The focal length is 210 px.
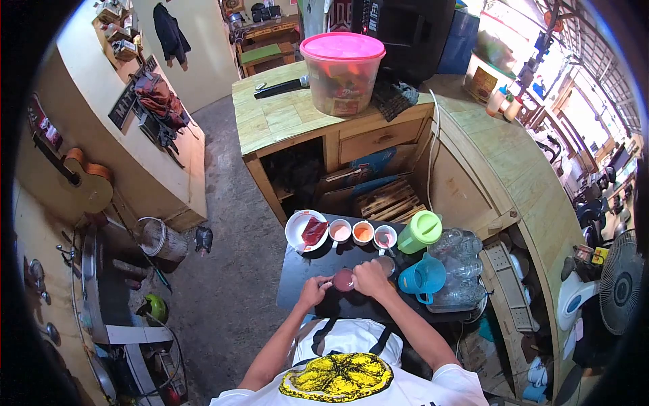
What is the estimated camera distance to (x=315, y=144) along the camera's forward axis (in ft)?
2.509

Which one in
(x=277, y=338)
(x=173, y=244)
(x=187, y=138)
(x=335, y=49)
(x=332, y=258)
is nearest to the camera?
(x=277, y=338)

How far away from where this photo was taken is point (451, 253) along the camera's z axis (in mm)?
751

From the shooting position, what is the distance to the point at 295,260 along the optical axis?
0.756 meters

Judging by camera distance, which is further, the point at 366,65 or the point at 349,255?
the point at 349,255

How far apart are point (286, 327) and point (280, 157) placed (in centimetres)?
60.6

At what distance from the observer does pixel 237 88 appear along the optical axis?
773mm

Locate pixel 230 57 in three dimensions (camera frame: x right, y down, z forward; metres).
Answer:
(-1.313, -1.875, 1.923)

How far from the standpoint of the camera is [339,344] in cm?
43.2

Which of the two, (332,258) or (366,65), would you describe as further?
(332,258)

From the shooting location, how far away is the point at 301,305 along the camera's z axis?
20.59 inches

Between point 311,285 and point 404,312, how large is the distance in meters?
0.284

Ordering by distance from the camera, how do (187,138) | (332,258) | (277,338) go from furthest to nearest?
(187,138), (332,258), (277,338)

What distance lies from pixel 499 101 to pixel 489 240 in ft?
2.140

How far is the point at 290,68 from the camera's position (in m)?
0.820

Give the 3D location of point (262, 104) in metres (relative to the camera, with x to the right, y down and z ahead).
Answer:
(-0.275, -0.389, 0.710)

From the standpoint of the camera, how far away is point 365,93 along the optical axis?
1.940 feet

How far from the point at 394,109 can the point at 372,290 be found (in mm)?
616

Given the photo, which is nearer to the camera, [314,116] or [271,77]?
[314,116]

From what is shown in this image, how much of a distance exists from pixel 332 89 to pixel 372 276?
54.9 cm

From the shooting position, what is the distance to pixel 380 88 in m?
0.729

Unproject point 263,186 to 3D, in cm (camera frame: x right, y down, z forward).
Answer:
(-26.7, -6.8, 76.3)

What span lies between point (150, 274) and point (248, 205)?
117.9 cm
